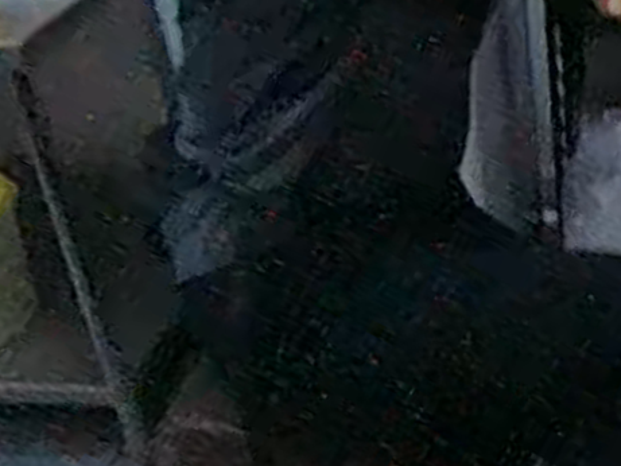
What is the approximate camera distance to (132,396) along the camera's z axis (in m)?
1.697

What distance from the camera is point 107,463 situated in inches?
70.70

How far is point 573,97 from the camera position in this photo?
179.5 cm

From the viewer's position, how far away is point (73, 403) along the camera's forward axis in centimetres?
182.0

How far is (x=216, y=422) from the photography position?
1.083m

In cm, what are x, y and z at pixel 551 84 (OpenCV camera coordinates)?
(40.5, -25.0, 178.0)

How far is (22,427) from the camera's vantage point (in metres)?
1.823

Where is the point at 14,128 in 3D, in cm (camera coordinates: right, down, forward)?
(-49.7, -18.0, 192.2)

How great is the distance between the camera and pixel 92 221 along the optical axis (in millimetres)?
1751

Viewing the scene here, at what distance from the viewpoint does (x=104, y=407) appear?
5.833ft

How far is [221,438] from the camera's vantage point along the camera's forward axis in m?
1.091
